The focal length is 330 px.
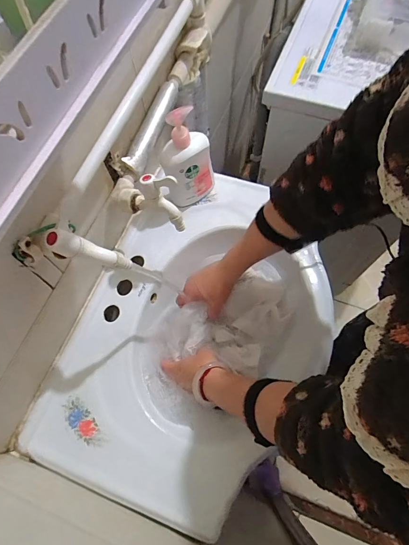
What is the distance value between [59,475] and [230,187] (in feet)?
1.934

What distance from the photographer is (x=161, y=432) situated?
519 mm

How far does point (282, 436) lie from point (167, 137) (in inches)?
20.68

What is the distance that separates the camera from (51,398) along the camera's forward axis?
53.8 centimetres

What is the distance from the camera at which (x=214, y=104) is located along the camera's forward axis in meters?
1.096

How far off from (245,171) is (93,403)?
1.533m

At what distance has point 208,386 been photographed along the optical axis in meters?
0.494

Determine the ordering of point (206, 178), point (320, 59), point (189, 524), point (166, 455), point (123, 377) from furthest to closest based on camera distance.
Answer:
point (320, 59), point (206, 178), point (123, 377), point (166, 455), point (189, 524)

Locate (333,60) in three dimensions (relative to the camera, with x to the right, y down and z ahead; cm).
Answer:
(28.1, -46.0, 72.9)

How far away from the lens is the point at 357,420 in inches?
9.03

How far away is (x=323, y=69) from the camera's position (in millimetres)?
716

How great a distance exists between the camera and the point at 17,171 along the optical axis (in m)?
0.215

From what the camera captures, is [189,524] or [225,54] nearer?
[189,524]

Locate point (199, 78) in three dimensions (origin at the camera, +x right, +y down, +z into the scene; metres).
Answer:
(-0.010, -0.375, 0.647)

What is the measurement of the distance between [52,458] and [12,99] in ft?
1.682

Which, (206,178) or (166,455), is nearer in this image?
(166,455)

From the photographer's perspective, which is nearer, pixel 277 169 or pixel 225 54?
pixel 277 169

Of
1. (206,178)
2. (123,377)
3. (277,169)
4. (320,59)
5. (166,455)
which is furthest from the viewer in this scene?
(277,169)

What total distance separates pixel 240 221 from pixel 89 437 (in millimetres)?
465

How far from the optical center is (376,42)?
72.4cm

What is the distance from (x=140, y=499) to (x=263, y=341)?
31.9 cm

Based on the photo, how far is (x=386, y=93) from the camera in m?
0.305

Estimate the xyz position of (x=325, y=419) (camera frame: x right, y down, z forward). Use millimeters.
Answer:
(107, 132, 287)
